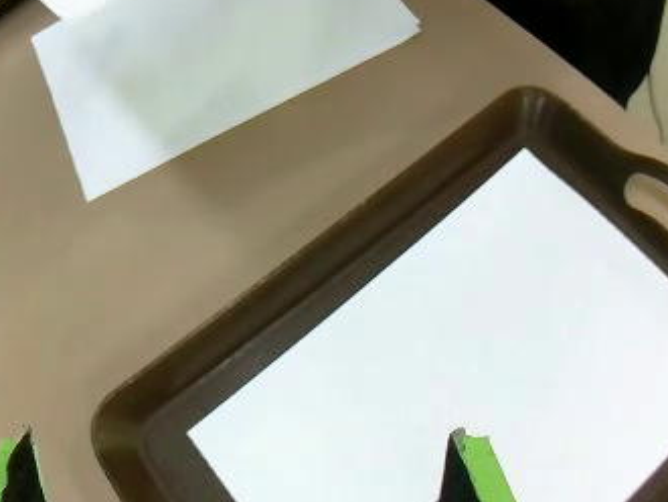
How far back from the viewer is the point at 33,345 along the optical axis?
50.2 centimetres

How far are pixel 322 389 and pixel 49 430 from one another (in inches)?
7.70

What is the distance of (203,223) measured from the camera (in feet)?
1.71

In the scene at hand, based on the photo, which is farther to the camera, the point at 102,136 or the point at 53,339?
the point at 102,136

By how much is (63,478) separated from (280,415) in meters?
0.16

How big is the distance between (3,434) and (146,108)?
0.28 metres

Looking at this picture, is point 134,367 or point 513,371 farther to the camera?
point 134,367

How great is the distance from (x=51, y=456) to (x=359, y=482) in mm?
213

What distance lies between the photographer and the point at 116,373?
1.586 feet

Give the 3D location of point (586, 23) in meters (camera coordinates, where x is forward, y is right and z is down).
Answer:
(0.711, 0.269, -0.233)

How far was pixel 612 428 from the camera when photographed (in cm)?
41.2

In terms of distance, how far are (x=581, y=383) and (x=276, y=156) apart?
269 millimetres

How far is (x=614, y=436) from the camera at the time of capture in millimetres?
410

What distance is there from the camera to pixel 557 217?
0.47 meters

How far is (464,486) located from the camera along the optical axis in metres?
0.12

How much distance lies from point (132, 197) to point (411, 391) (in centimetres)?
25.8

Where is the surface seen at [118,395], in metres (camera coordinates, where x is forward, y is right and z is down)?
(0.445, -0.135, 0.093)

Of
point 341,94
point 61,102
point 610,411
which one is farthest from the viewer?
point 61,102

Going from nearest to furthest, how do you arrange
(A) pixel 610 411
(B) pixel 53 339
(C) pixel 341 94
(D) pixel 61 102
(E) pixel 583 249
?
(A) pixel 610 411 → (E) pixel 583 249 → (B) pixel 53 339 → (C) pixel 341 94 → (D) pixel 61 102

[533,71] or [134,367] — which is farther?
[533,71]

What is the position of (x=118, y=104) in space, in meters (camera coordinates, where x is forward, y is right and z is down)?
(0.581, -0.178, -0.123)

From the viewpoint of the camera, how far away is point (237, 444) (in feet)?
1.46

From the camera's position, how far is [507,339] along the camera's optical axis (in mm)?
447
